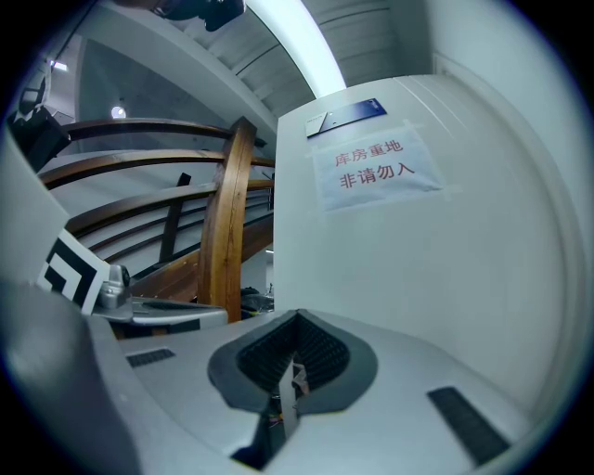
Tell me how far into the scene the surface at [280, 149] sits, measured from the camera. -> 18.9 in
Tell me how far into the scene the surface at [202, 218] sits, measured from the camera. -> 69.3 in
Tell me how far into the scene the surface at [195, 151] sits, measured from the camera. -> 20.3 in
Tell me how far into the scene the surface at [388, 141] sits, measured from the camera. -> 11.5 in
